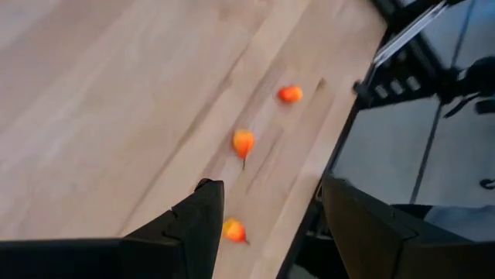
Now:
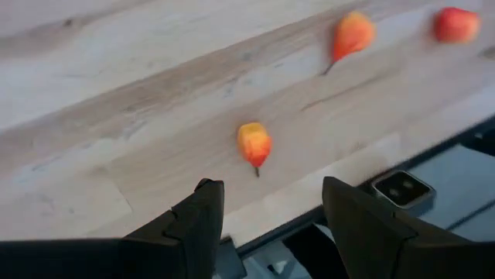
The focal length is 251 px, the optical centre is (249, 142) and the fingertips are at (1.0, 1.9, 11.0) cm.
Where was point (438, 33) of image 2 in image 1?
[286, 101]
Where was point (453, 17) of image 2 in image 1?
[285, 93]
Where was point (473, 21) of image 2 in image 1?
[296, 89]
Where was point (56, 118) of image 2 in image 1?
out of view
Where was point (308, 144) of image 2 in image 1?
[263, 205]
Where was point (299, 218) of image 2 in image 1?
[292, 246]
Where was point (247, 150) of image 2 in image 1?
[233, 238]
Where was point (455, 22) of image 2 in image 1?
[288, 95]
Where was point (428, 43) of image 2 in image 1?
[285, 107]
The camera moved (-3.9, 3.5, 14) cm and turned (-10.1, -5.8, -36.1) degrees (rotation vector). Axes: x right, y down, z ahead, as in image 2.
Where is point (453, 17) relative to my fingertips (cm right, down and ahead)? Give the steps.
In image 1: (285, 93)
Lens distortion: small
Without the rotation = (285, 93) rotated by (10.1, 5.8, 36.1) degrees = (350, 88)
Shift in x = 350 − 453 = -103 px
Pixels from centre = 350 − 249 = 101 px
Depth = (focal length × move right − pixels from centre × move ahead) ÷ shift = (251 × (-3.9) − 101 × 14) ÷ (-103) = (-978.9 − 1414) ÷ (-103) = -2392.9 ÷ (-103) = 23.2 cm
Right of the camera ≈ 19.1 cm
Down from the camera ≈ -11.7 cm
From the fingertips = (right, down, depth) − fingertips = (19.1, -11.7, 23.2) − (1.0, 1.9, 11.0) = (18.1, -13.6, 12.2) cm
Between the fingers? no
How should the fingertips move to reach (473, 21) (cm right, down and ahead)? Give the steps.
In image 1: (296, 89)
Lens distortion: small
Without the rotation = (296, 89) rotated by (10.1, 5.8, 36.1) degrees = (362, 91)
Shift in x = 362 − 473 = -111 px
Pixels from centre = 362 − 249 = 113 px
Depth = (focal length × move right − pixels from centre × move ahead) ÷ shift = (251 × (-3.9) − 113 × 14) ÷ (-111) = (-978.9 − 1582) ÷ (-111) = -2560.9 ÷ (-111) = 23.1 cm
Right of the camera ≈ 20.9 cm
Down from the camera ≈ -11.2 cm
From the fingertips = (right, down, depth) − fingertips = (20.9, -11.2, 23.1) − (1.0, 1.9, 11.0) = (19.9, -13.1, 12.1) cm
Between the fingers? no
